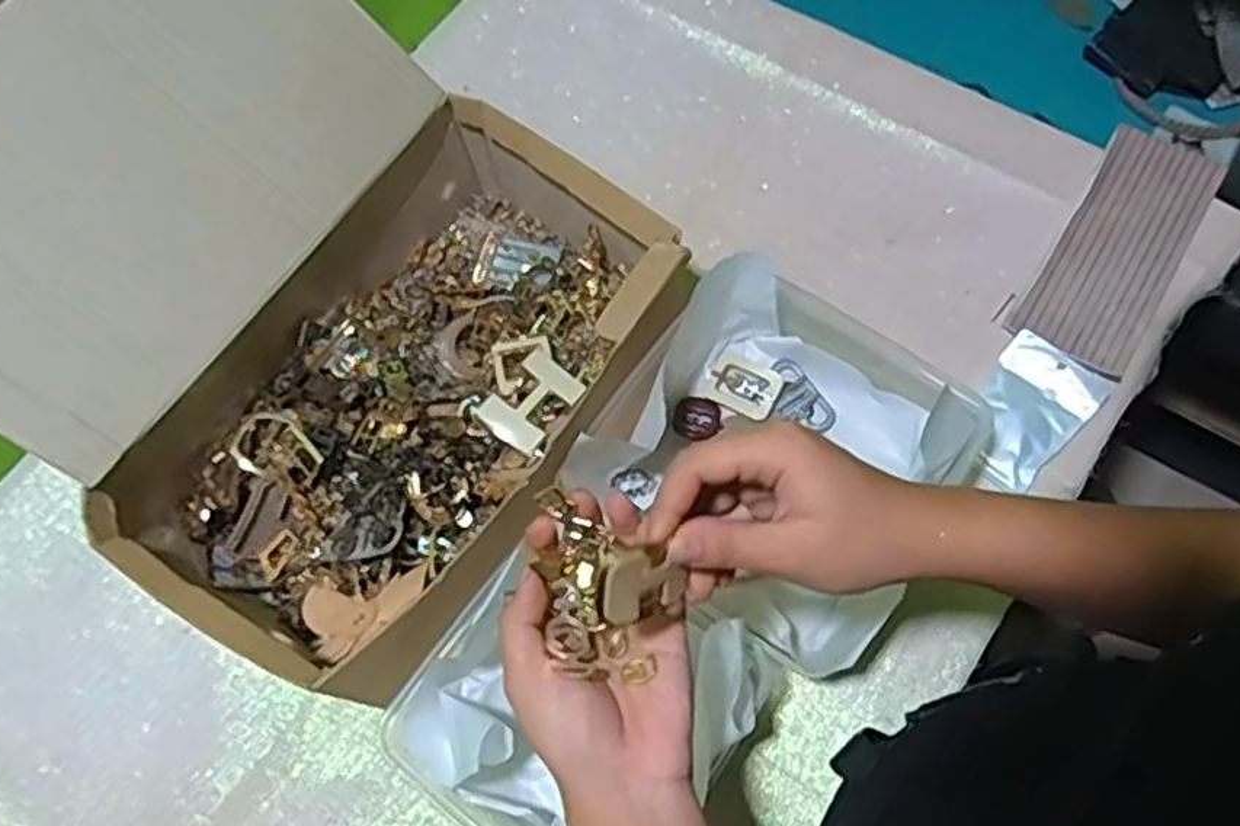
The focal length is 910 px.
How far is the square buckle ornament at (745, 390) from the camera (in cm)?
60.7
